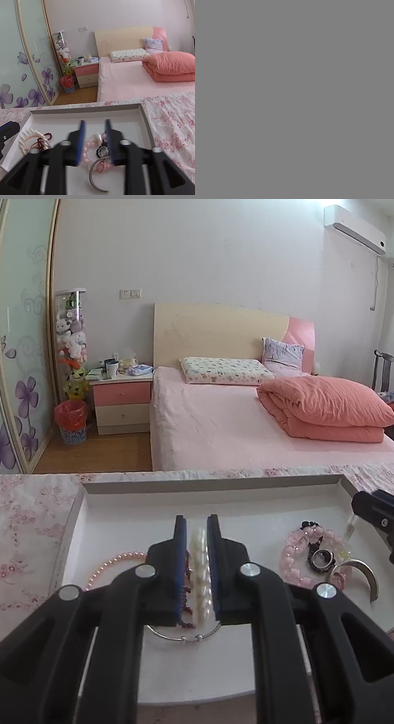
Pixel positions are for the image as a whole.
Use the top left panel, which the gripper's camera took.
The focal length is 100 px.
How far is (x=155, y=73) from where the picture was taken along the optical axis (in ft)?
3.069

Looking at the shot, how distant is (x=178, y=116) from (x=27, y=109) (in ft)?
1.714

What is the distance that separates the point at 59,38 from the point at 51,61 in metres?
0.479

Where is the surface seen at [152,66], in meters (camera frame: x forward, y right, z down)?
(0.998, 0.600, -0.337)

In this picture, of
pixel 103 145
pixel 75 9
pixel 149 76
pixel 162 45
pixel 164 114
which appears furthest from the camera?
pixel 162 45

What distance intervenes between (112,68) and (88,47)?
874mm

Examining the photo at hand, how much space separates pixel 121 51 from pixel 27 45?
1538 millimetres

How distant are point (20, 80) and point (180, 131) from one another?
1.485 meters

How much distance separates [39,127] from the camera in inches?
10.40

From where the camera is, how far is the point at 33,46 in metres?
1.260

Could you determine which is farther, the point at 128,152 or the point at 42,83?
the point at 42,83

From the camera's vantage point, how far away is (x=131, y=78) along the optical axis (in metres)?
1.069

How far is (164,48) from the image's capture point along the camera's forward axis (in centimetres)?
164.6

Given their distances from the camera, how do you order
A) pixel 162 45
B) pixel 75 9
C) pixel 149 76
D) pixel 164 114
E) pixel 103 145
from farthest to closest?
pixel 162 45, pixel 75 9, pixel 149 76, pixel 164 114, pixel 103 145

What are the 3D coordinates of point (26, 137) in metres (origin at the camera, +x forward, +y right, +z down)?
(0.234, -0.203, 0.116)

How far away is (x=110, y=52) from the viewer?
186.9 cm

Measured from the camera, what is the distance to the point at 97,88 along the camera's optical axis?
6.227ft

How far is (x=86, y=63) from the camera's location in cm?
177.9

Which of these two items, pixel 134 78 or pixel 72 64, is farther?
pixel 72 64

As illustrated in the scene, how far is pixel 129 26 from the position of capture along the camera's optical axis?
5.232 feet

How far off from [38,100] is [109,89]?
1.085 m

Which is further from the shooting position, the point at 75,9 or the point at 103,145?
the point at 75,9

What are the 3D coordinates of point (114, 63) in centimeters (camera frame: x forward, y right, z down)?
(151.5, 26.3, -50.4)
